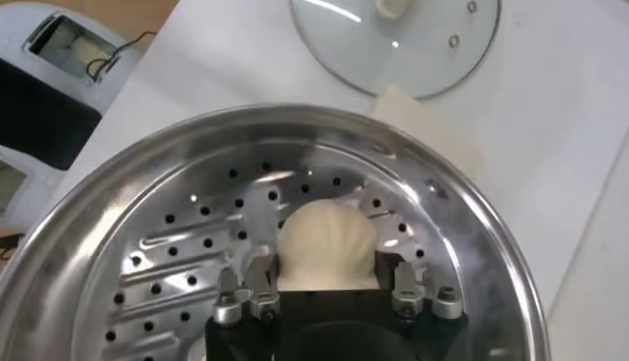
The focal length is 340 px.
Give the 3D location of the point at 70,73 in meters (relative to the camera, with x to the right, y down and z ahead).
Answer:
(-0.675, -0.295, 0.938)

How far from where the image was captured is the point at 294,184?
0.25m

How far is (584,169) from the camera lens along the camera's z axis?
17.92 inches

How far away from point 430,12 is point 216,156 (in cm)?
35.7

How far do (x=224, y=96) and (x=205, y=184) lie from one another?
18.9 centimetres

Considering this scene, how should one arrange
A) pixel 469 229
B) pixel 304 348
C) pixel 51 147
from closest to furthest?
pixel 304 348, pixel 469 229, pixel 51 147

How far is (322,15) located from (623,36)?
1.439ft

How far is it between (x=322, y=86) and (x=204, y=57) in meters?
0.14

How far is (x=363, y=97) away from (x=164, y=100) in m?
0.23

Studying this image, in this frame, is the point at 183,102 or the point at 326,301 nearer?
the point at 326,301

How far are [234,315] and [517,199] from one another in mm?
428

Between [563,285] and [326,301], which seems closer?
[326,301]

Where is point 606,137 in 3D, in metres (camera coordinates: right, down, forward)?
(0.408, -0.061, 0.462)

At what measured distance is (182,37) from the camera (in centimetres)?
39.5

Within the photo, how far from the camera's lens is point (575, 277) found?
0.43 metres

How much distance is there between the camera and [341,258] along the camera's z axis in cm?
22.5

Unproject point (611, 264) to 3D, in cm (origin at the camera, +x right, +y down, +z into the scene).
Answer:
(39.6, 11.2, 43.7)

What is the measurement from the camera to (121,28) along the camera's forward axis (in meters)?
0.99

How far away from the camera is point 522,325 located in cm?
19.5

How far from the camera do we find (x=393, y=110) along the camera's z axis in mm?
426

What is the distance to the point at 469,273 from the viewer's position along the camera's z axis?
0.24 meters

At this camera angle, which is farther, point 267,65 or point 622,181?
point 622,181

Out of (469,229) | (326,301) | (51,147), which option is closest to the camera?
(326,301)
